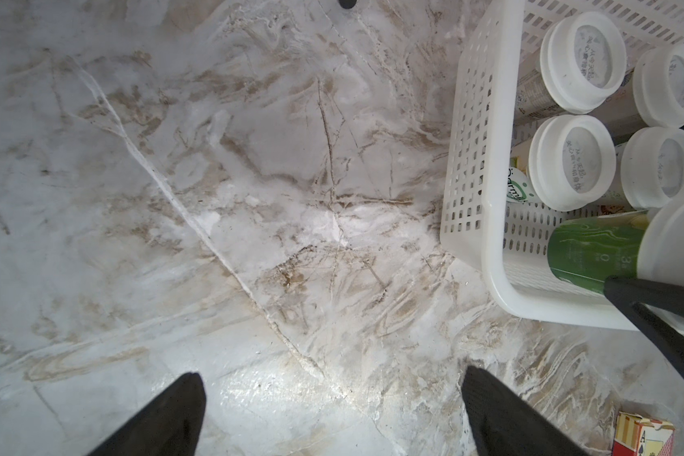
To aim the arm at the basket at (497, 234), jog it ten centimetres right and one centimetre up.
